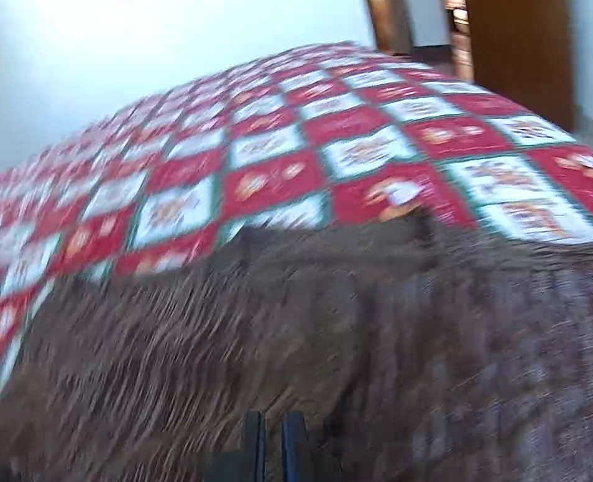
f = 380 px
Input: Determine whether the garment seen at (388, 362) is positioned farther from the camera than pixel (329, 168).
Output: no
Input: Let me know the depth of pixel (130, 225). No need to be exact.
Output: Looks like 365 millimeters.
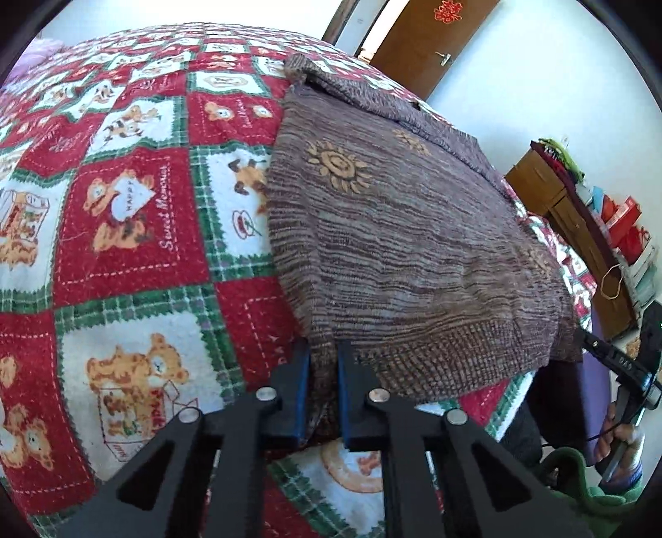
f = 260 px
Input: Determine whether the brown knitted sweater seen at (392, 227) is positioned farther from the camera than pixel (189, 200).
Output: yes
Input: Let me know the depth of pixel (332, 68). No need to be exact.
Output: Looks like 375 millimeters.
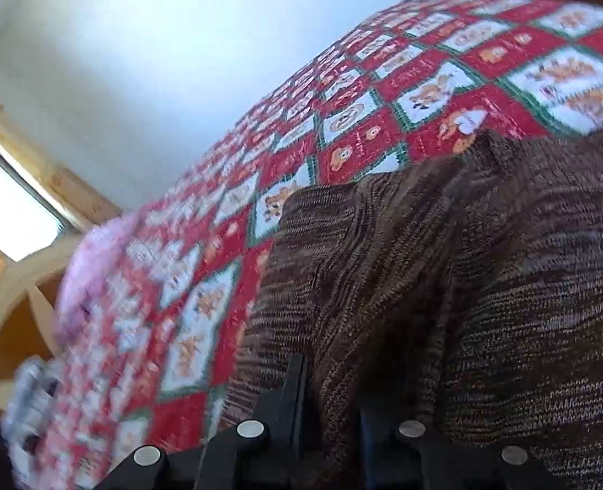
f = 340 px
Input: Determine whether pixel (126, 58) is positioned farther from the camera than pixel (578, 328).
Output: yes
Input: Let me know the depth of the brown knit garment seen at (570, 309). No need to be exact.
Output: Looks like 90 millimeters.
